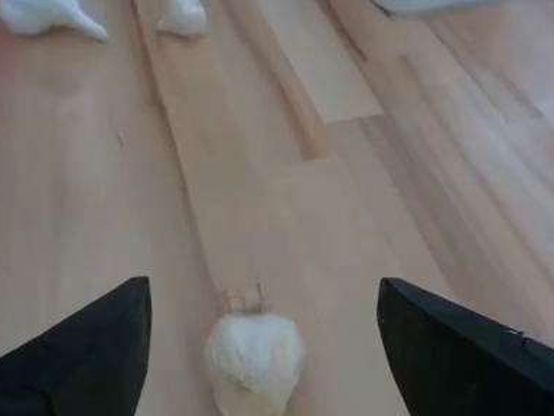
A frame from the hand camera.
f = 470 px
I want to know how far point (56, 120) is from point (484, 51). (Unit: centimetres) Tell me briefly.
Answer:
roughly 29.9 centimeters
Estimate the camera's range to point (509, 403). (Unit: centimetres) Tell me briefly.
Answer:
Its depth is about 6.8 centimeters.
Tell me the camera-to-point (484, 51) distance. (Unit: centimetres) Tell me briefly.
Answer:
The depth is 35.2 centimeters.
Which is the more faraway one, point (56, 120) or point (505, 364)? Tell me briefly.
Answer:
Point (56, 120), I'd say.
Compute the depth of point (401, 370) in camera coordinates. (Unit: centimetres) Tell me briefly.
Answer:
Roughly 9.8 centimeters from the viewpoint.
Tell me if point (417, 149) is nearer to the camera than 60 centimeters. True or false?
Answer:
True.
